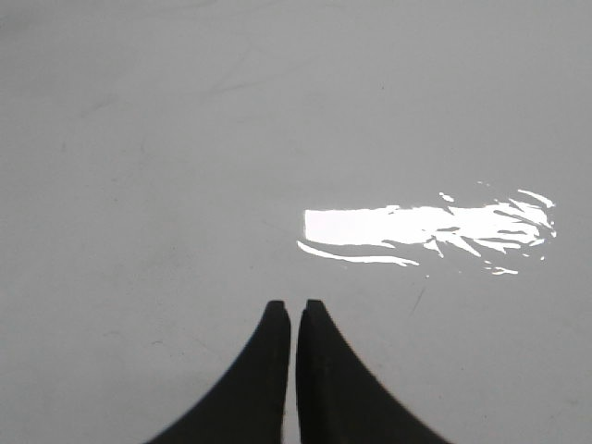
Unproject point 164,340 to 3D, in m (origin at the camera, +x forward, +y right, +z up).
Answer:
(0.225, -0.065, -0.067)

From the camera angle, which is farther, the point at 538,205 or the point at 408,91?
the point at 408,91

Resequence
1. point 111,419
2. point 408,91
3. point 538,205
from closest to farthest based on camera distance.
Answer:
point 111,419
point 538,205
point 408,91

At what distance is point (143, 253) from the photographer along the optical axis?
245 millimetres

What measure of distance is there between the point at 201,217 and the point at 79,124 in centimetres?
10.2

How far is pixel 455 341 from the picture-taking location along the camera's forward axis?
226mm

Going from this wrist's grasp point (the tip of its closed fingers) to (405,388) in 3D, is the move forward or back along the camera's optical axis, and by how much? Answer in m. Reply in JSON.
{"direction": "forward", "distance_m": 0.100}

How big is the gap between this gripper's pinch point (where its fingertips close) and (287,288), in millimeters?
122

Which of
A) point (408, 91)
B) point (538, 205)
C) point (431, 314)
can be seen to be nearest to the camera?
point (431, 314)

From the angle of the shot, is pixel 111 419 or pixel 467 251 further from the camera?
pixel 467 251

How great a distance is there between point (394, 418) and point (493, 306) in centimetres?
18.9

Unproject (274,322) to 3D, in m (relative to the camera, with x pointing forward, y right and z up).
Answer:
(0.098, -0.005, -0.026)

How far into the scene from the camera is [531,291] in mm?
239

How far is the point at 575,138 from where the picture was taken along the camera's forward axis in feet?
0.941

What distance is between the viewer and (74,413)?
0.210 m

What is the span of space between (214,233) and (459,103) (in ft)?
0.585

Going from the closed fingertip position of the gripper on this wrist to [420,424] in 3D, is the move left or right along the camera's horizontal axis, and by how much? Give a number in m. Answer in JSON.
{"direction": "right", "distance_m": 0.019}

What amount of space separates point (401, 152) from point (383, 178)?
2.3 cm

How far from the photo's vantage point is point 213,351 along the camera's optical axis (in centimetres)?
22.3

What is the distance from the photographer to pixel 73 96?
294 millimetres

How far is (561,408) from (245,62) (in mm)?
267

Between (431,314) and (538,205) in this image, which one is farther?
(538,205)

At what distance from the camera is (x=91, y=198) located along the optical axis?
259 millimetres

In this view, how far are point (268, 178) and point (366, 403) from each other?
203 mm

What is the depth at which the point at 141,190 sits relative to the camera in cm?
26.2

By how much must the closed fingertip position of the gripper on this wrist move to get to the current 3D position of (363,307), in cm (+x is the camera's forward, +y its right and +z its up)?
(11.7, 3.4, -2.0)

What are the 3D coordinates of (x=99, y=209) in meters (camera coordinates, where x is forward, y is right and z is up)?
(0.256, -0.110, -0.003)
